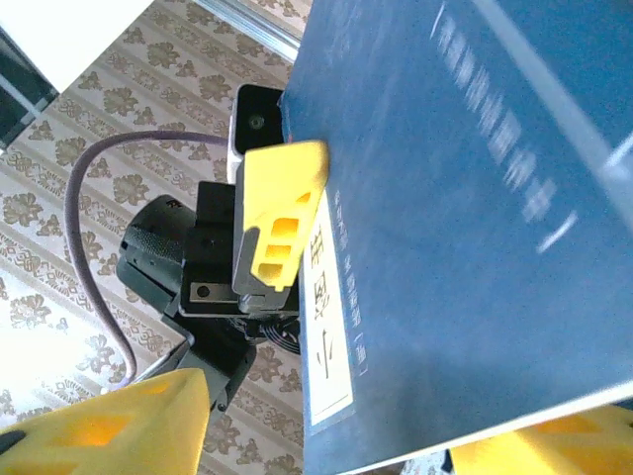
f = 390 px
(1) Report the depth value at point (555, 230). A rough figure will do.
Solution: 2in
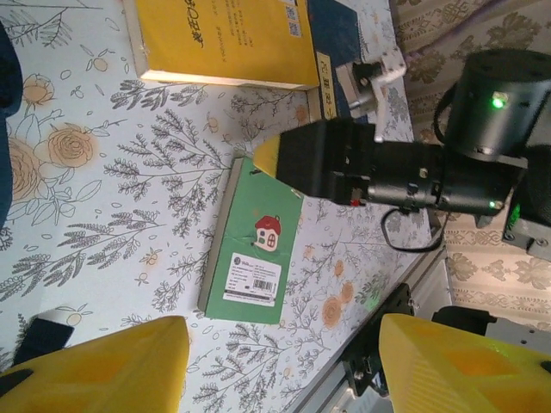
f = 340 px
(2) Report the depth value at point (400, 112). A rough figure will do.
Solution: 23in
